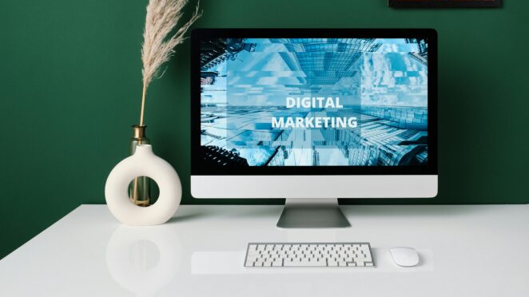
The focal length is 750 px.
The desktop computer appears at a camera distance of 1.92 m.
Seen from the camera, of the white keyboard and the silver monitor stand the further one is the silver monitor stand.
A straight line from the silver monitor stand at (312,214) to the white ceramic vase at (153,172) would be 0.43 m long.
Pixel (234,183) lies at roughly 1.91 m from the camera.
